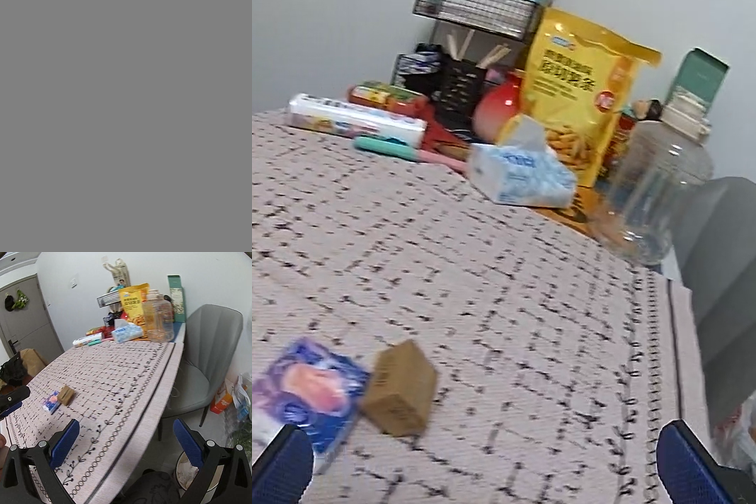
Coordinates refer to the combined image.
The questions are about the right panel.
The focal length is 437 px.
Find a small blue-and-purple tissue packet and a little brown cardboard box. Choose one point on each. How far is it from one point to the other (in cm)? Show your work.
Small blue-and-purple tissue packet: at (303, 394), depth ~ 22.0 cm
Little brown cardboard box: at (401, 394), depth ~ 22.1 cm
Difference across the image ~ 5.6 cm
Depth difference = 22.1 - 22.0 = 0.1 cm
Total distance = sqrt(difference across the image**2 + depth difference**2) = sqrt(5.6**2 + 0.1**2) = 5.6 cm
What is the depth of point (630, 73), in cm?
61.1
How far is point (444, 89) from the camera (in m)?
0.818
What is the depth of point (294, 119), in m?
0.530
